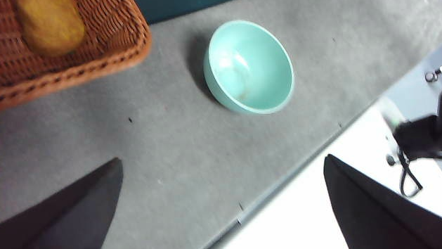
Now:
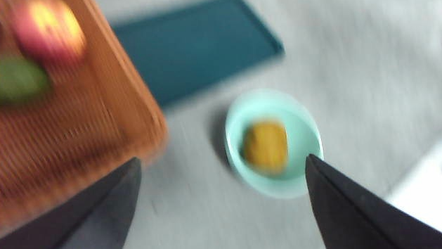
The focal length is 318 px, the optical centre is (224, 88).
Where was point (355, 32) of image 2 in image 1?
out of view
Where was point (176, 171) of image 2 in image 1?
[152, 85]
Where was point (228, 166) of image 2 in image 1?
[202, 86]
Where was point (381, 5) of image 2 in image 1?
out of view
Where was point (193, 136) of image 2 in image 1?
[169, 54]
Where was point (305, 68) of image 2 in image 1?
[278, 5]
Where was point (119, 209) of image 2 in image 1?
on the gripper
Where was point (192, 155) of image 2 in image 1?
[168, 71]
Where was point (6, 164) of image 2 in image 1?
out of view
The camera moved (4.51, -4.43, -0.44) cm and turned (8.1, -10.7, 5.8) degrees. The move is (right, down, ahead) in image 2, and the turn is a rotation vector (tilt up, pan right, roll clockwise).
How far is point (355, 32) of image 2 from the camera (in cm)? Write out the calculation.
Same point in image 1: out of view, so can't triangulate
Depth by eye ~ 61.1 cm
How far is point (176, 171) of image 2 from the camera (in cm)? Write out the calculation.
Same point in image 1: (152, 85)
Lens distortion: small
Corrected for the turn = (152, 85) rotated by (-8.1, 10.7, -5.8) degrees = (214, 134)
Parallax in x = 214 - 176 = 38 px
Pixels from centre = 214 - 224 = -10 px
Depth = (focal length * move right - pixels from centre * move ahead) / parallax = (318 * 4.51 - (-10) * (-0.44)) / 38 = (1434.18 - 4.4) / 38 = 1429.78 / 38 = 37.6 cm
